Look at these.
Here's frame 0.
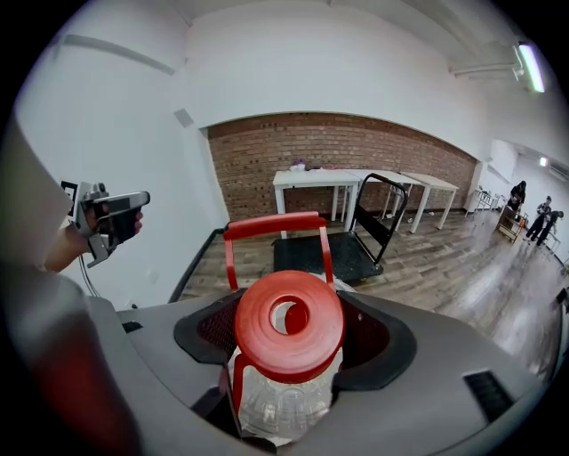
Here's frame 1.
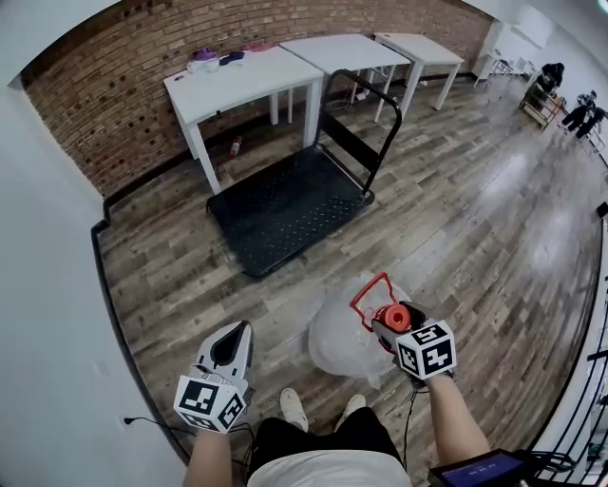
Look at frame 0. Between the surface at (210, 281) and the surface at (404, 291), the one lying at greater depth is the surface at (210, 281).
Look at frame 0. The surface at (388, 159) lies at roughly 60.2 in from the camera.
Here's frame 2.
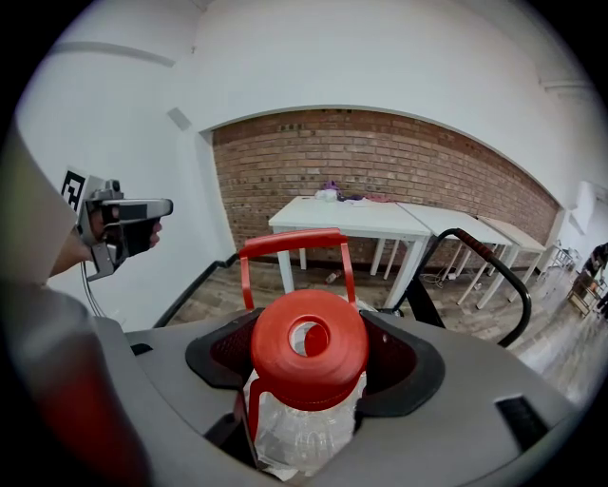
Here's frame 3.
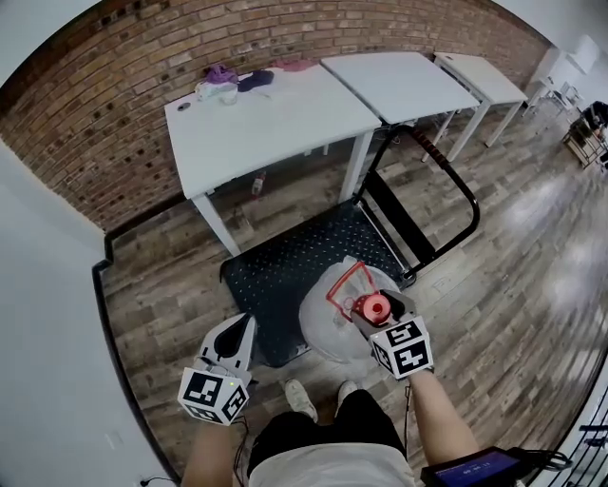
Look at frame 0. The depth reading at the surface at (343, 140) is 55.9 in.
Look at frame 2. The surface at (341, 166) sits 40.1 in from the camera.
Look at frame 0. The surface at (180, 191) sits 44.6 in from the camera.
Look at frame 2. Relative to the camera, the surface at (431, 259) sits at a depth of 50.1 in.
